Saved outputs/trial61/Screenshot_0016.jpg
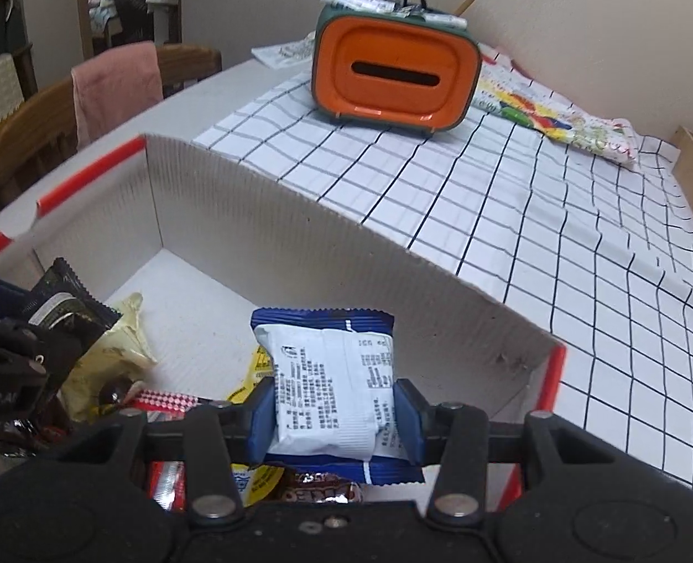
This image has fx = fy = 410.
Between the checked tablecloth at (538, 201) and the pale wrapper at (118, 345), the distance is 436 millimeters.
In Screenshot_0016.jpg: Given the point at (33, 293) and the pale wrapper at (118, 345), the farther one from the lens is the pale wrapper at (118, 345).
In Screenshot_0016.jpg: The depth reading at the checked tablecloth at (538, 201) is 431 millimeters.
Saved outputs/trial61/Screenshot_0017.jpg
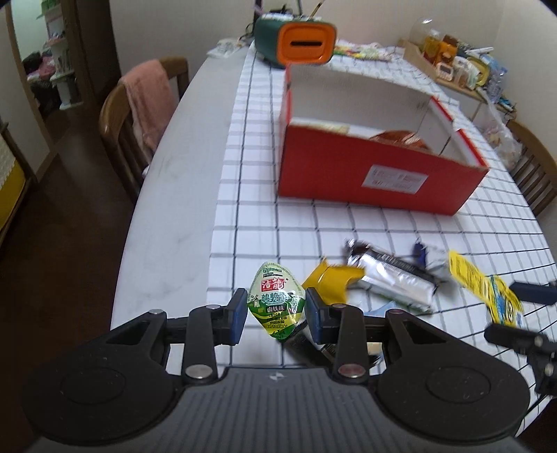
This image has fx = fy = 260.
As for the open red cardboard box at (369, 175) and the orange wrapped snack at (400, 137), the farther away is the orange wrapped snack.
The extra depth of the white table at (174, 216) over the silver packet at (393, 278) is 50 millimeters.
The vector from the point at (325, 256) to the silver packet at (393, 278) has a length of 80 millimeters.
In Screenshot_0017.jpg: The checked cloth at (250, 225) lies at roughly 306 millimeters from the camera.
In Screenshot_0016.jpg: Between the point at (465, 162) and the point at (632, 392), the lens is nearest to the point at (632, 392).
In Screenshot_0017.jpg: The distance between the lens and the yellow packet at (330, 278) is 242 millimeters.
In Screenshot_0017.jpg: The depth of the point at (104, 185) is 1387 millimeters.
